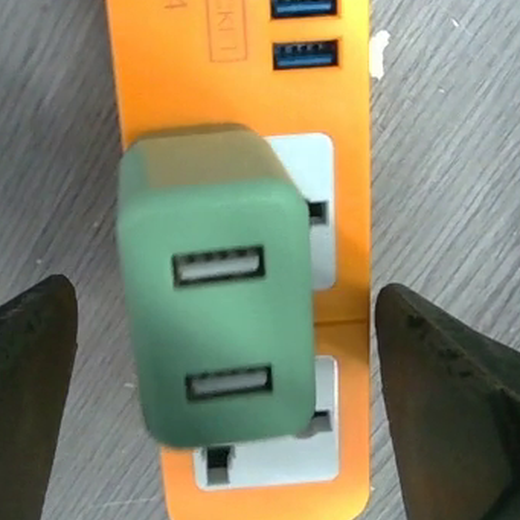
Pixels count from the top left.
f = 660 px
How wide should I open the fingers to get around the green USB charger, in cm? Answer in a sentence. To grasp the green USB charger, the gripper must open about 2.5cm.
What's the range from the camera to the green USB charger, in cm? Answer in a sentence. The distance between the camera and the green USB charger comes out to 8.6cm.
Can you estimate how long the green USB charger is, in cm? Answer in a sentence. The physical length of the green USB charger comes to roughly 5.1cm.
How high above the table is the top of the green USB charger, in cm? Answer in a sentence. The top of the green USB charger is 7.7cm above the table.
